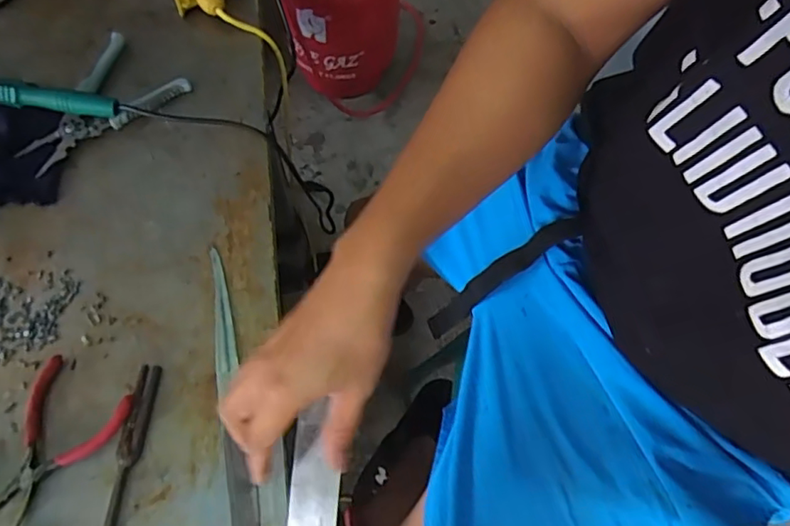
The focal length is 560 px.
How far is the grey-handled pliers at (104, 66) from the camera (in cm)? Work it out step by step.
Edges: (120, 33), (22, 158)
Actual size parallel to the image plane ≈ 18.2 cm
Size in pixels = √((120 - 22)² + (158 - 33)²) = 159 px
Depth = focal length × actual size / size in pixels = 560 × 18.2 / 159 = 64.1 cm
